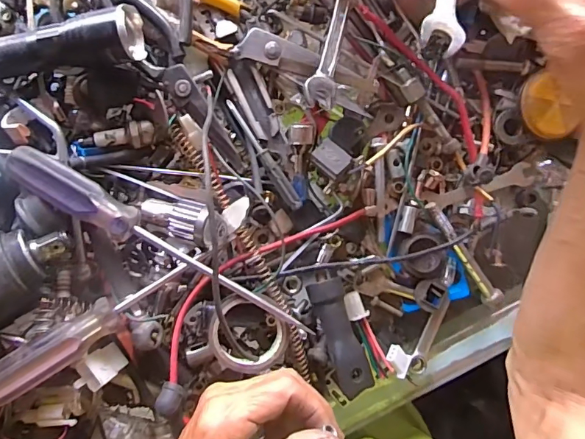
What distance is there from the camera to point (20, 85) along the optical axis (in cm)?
31.9

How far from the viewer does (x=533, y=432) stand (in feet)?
1.076

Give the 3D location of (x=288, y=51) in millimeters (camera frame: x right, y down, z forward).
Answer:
(-3, -125, 328)

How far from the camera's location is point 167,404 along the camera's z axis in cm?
29.3

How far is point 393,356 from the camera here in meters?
0.351

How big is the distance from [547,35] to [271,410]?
23.5cm

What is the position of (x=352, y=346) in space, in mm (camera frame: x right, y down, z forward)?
(44, 94, 331)

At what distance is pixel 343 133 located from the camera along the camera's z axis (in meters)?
0.350

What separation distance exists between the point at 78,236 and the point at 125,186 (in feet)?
0.168

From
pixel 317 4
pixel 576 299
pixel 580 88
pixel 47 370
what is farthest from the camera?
pixel 317 4

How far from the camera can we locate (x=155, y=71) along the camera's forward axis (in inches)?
12.14

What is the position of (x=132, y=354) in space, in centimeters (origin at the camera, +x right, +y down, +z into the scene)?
(-12.1, 10.3, 32.5)

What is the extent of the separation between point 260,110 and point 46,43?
153mm

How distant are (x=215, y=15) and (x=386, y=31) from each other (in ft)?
0.434

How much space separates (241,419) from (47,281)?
18.0 cm

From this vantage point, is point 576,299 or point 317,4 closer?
point 576,299

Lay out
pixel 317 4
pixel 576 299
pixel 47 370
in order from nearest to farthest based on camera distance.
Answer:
1. pixel 47 370
2. pixel 576 299
3. pixel 317 4

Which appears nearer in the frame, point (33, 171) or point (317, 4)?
point (33, 171)

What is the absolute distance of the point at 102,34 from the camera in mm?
270

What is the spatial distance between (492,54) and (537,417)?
267 mm

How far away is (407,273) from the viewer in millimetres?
364

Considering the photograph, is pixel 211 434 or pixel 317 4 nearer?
pixel 211 434

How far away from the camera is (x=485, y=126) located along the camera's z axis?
0.363 metres
